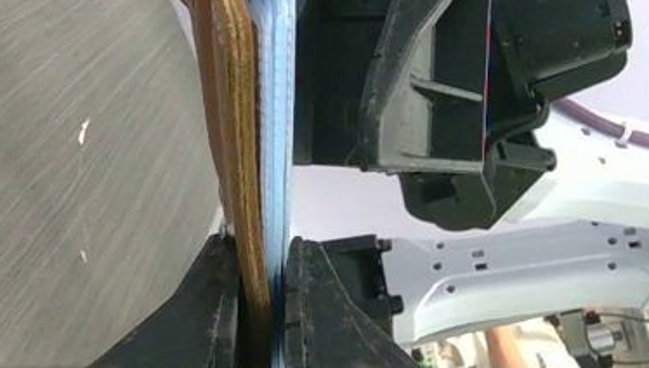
Please report the distance between the lens and point <264, 117>. [centimetres] Roughly is fine.

11 cm

How far away from the viewer does point <521, 356> sit? [centimetres] Roughly is fine.

134 cm

I need to know if point <202, 354> is closer than 5 cm to the camera.

no

Looking at this photo, is point <19, 325> farther from the camera than point <571, 262>?

no

Compare the depth of point <32, 82> and point <530, 306>. Which is farther?

point <530, 306>

